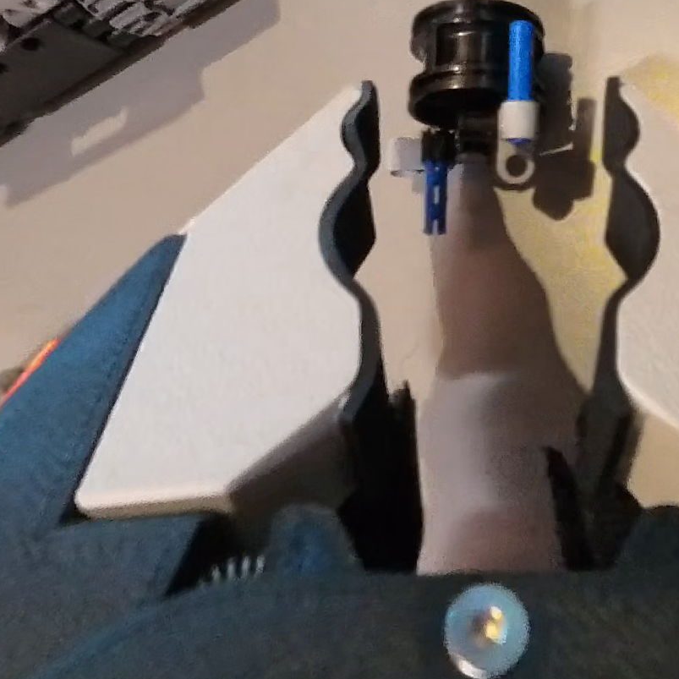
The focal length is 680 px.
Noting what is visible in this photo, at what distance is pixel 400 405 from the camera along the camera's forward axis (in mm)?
165

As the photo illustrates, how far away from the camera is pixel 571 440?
14.2cm

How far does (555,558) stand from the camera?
14.4 cm

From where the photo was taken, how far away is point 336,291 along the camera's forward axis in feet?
0.282

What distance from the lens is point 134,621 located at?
62 mm

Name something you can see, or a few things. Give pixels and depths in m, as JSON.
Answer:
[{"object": "black ribbed wheel hub", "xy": [460, 59], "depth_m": 0.127}]

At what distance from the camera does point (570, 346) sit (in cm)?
14.2

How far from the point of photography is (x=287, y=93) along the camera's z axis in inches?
7.61
